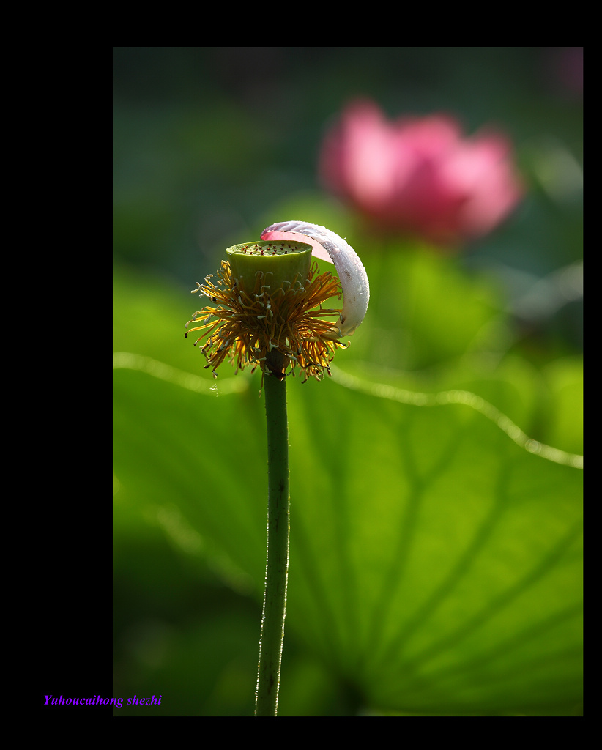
**Question:** What depth does the camera see the stamen cluster seen at (x=270, y=324) at? In metres, please.
**Answer:** 0.463 metres

**Question:** Checking: how far is the green seed pod seen at (x=269, y=263) from my camera right now? In metres, please.
**Answer:** 0.451 metres

**Question:** Estimate the camera's range to the large green lotus leaf seen at (x=377, y=532). In metres, please.
**Answer:** 0.620 metres

**Question:** Is the stem with tiny spine seen at (x=276, y=544) nearer to the point the photo was taken from than the spot at pixel (x=173, y=449)? Write 1 for yes and 0 for no.
**Answer:** 1

**Question:** How far are the stamen cluster seen at (x=270, y=324) and the stem with tiny spine seen at (x=276, y=544) from each other? In metres, please.
**Answer:** 0.096 metres

**Question:** what is distance between the green seed pod seen at (x=269, y=263) and the spot at pixel (x=540, y=498)
In metres, please.
**Answer:** 0.238 metres

**Question:** Report the depth value at the spot at pixel (x=342, y=408). In metres, please.
**Answer:** 0.623 metres

**Question:** In this picture, how far from the camera is the spot at pixel (x=540, y=498)? In metres, please.
**Answer:** 0.595 metres

